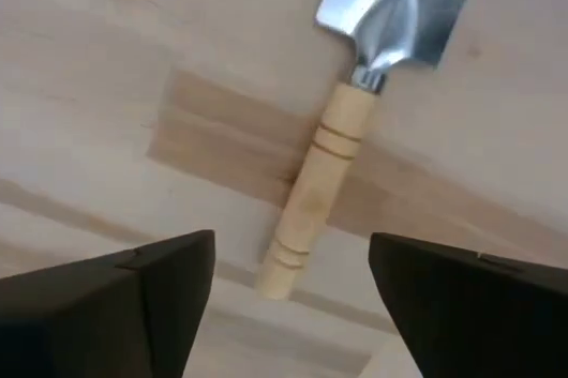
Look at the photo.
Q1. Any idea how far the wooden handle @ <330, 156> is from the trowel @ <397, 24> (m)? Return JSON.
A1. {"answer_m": 0.052}

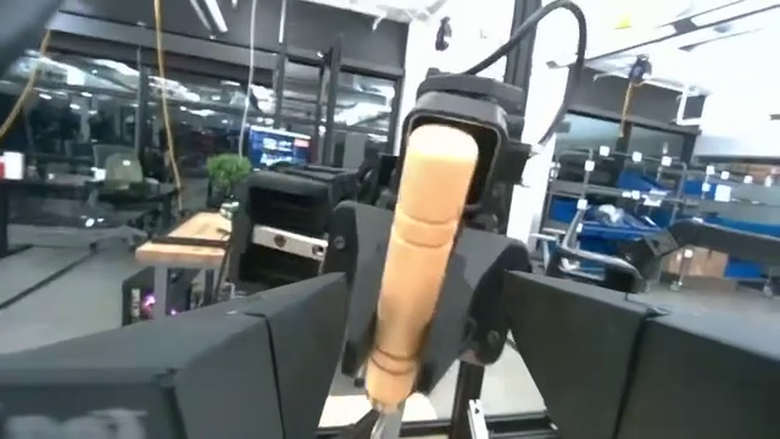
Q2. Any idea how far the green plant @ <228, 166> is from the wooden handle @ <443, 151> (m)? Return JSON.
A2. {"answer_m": 2.202}

